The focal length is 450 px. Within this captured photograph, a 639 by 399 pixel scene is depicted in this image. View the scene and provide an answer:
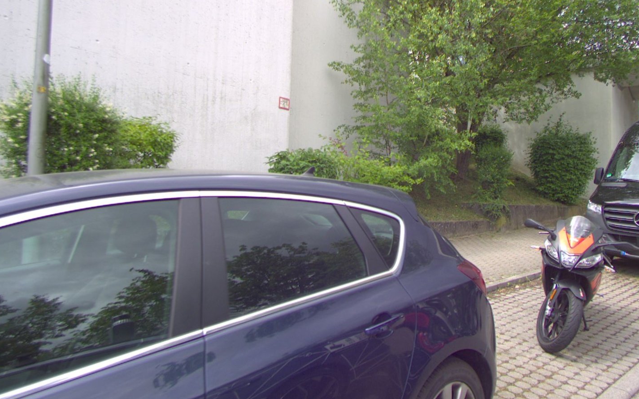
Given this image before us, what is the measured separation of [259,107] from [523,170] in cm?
1325

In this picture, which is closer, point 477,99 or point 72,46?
point 72,46

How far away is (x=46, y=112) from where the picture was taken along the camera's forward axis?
4428mm

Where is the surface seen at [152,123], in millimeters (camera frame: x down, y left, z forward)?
(-932, 2106, 5661)

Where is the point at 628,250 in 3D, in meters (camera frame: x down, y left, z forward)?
(0.72, -4.55, 6.47)

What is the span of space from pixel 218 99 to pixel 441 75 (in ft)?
18.8

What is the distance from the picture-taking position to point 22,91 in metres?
4.61

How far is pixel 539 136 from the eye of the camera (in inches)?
583

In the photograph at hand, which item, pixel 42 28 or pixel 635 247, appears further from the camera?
pixel 635 247

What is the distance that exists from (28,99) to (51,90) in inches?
9.3

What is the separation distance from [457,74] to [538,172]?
6081mm

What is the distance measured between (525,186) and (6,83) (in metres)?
14.6

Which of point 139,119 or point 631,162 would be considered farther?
point 631,162

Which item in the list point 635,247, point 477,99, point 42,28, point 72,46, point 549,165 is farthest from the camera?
point 549,165

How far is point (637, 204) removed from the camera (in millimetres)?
6426

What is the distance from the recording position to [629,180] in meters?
6.96

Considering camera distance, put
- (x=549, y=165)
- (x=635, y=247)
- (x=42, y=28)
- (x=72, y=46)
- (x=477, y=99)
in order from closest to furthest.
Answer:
(x=42, y=28), (x=72, y=46), (x=635, y=247), (x=477, y=99), (x=549, y=165)

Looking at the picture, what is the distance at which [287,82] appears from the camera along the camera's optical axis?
1010 centimetres

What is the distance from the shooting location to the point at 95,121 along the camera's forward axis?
4657 millimetres

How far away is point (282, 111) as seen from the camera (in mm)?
8362

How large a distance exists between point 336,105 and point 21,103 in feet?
25.2

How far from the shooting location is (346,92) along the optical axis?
37.7 feet

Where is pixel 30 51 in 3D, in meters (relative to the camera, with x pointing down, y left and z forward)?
(-1.76, 3.56, 5.52)
